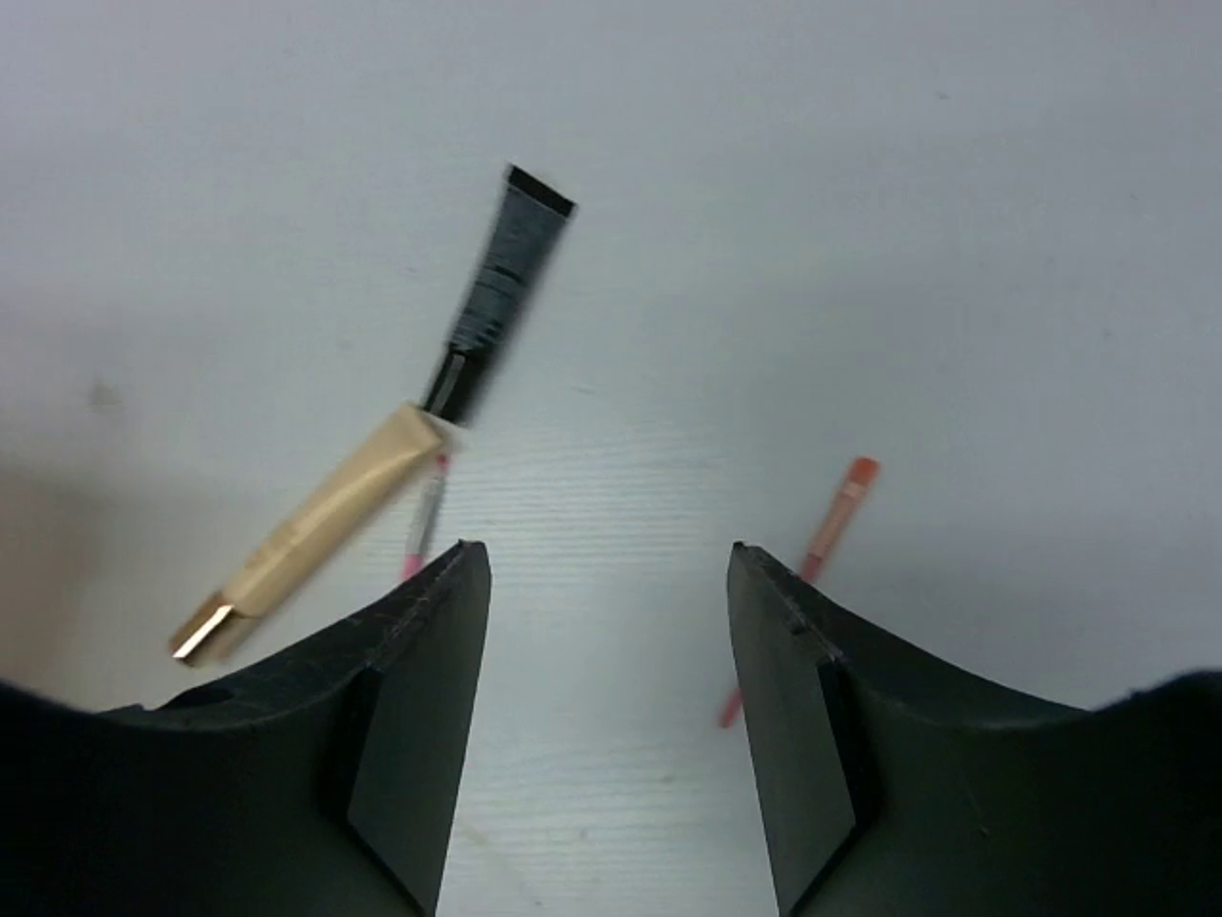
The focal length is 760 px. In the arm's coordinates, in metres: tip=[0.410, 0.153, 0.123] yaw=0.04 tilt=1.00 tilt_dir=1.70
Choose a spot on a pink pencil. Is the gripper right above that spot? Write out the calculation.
Pink pencil: at (860, 476)
Where the gripper would land: (656, 560)
Error right in the image ≈ 0.071 m
Error up in the image ≈ 0.029 m
Image right, in the arm's axes = (cos(yaw), sin(yaw)) = (cos(0.04), sin(0.04)) = (0.999, 0.040)
Image up, in the arm's axes = (-sin(yaw), cos(yaw)) = (-0.040, 0.999)
Move = error right × image right + error up × image up = 0.071 × (0.999, 0.040) + 0.029 × (-0.040, 0.999) = (0.070, 0.032) m
Target = tip + move = (0.410, 0.153) + (0.070, 0.032) = (0.480, 0.185) m
Length of the move = √(0.070² + 0.032²) = 0.077 m
Lined up (within 0.02 m)? 0.077 ≥ 0.02, so no
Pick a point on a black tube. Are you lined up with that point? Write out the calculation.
Black tube: at (531, 218)
Where the gripper would land: (656, 560)
Error right in the image ≈ -0.044 m
Error up in the image ≈ 0.126 m
Image right, in the arm's axes = (cos(yaw), sin(yaw)) = (cos(0.04), sin(0.04)) = (0.999, 0.040)
Image up, in the arm's axes = (-sin(yaw), cos(yaw)) = (-0.040, 0.999)
Move = error right × image right + error up × image up = -0.044 × (0.999, 0.040) + 0.126 × (-0.040, 0.999) = (-0.049, 0.124) m
Target = tip + move = (0.410, 0.153) + (-0.049, 0.124) = (0.361, 0.277) m
Length of the move = √((-0.049)² + 0.124²) = 0.133 m
Lined up (within 0.02 m)? 0.133 ≥ 0.02, so no
